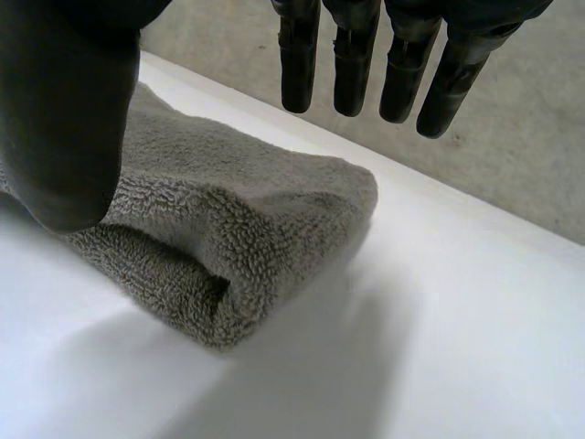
<question>Estimate the true distance between the surface at column 155, row 53 and the surface at column 513, row 137. Use centimetres. Reply in plain English.</question>
<answer>Close to 79.8 centimeters.</answer>
<question>How far back from the lens is the surface at column 155, row 53 (centimetres)? Reply in plain English.</question>
<answer>Roughly 87.8 centimeters from the viewpoint.</answer>
<question>how far apart the surface at column 524, row 273 and the surface at column 398, row 166
Use centimetres. Reply in plain English.</question>
<answer>About 27.8 centimeters, straight-line.</answer>
<question>Of the two, the surface at column 242, row 77 and the surface at column 513, row 137, which one is farther back? Reply in plain English.</question>
<answer>I'd go with the surface at column 242, row 77.</answer>
<question>From the surface at column 436, row 206, how far is the surface at column 242, row 77 (centimetres)? Reply in plain English.</question>
<answer>It's about 49.8 centimeters.</answer>
